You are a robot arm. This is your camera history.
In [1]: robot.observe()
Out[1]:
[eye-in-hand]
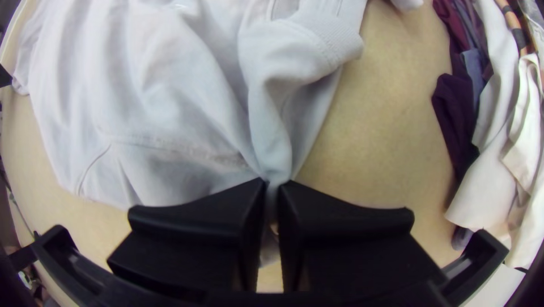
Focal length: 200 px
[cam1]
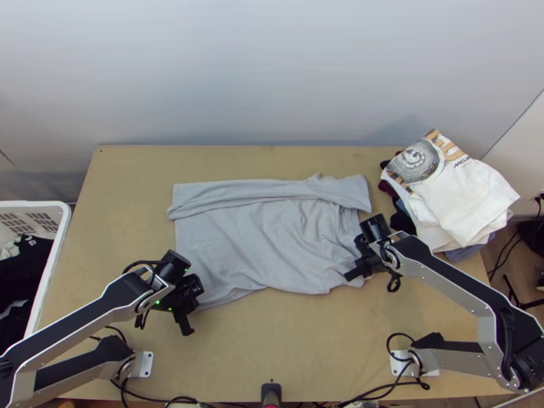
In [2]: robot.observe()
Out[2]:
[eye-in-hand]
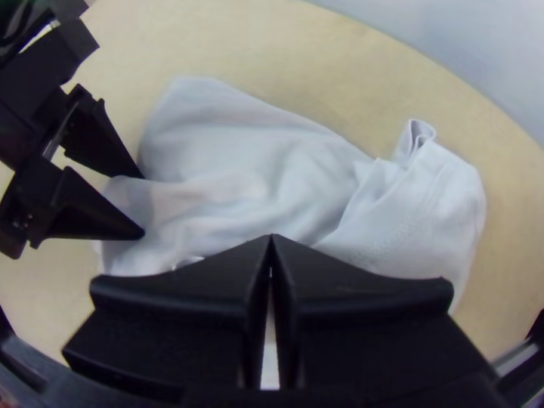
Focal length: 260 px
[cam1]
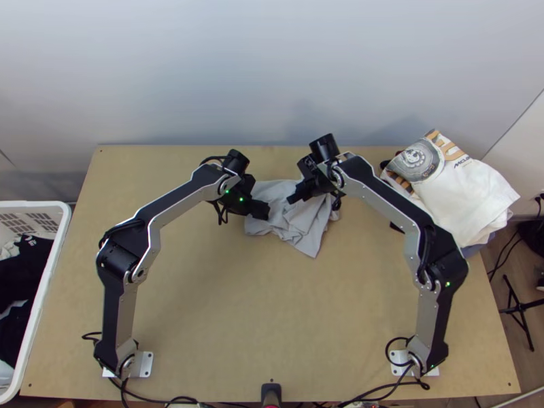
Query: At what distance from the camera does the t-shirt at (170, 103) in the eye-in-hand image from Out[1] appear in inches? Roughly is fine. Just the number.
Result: 4
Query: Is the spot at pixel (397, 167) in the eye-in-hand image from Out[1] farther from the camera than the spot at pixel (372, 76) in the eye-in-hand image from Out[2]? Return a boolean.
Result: False
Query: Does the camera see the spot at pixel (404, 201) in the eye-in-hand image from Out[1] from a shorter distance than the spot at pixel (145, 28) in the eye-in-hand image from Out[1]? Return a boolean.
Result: False
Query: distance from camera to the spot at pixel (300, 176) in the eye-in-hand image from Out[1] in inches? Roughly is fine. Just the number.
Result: 5
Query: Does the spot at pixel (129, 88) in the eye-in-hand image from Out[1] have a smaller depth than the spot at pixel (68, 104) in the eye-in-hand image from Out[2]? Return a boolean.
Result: True
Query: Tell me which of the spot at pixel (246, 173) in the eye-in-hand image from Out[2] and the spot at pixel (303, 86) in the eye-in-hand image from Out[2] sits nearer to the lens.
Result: spot at pixel (246, 173) in the eye-in-hand image from Out[2]
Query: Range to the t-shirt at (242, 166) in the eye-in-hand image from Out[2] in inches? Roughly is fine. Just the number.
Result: 7
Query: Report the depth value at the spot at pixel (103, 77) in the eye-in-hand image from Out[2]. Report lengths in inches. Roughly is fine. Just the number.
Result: 10
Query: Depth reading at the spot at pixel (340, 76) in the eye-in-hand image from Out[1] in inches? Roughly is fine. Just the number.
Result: 5
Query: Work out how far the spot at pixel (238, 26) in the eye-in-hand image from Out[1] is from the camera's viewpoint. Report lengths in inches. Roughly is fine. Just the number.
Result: 4
